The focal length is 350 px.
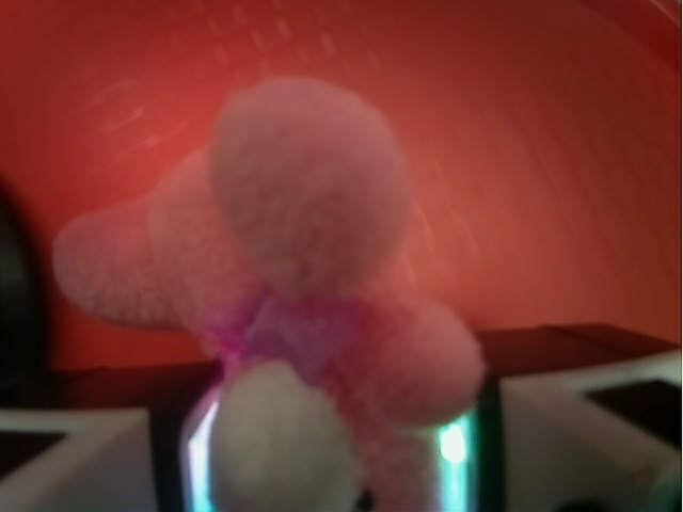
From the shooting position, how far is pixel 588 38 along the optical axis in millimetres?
97

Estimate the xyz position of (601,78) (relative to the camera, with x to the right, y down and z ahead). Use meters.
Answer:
(0.083, -0.055, 0.097)

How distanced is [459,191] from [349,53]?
0.05m

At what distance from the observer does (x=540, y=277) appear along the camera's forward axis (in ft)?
0.32

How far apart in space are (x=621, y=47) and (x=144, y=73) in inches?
5.67

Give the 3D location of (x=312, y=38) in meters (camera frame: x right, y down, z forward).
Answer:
(-0.003, -0.062, 0.095)

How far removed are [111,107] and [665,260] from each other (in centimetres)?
16.8

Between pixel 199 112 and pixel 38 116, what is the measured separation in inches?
1.91

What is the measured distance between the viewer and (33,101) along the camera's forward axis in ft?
0.31

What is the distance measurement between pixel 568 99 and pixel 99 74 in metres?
0.14

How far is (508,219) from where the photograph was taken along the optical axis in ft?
0.32

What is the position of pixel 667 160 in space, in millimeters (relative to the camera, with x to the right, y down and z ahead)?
(106, -31, 97)

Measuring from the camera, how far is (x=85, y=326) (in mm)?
93

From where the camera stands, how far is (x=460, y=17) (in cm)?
9.6

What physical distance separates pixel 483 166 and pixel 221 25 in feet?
0.27

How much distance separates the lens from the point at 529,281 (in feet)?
0.32

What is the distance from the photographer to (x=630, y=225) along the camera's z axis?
97 millimetres

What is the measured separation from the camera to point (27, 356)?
8.8cm
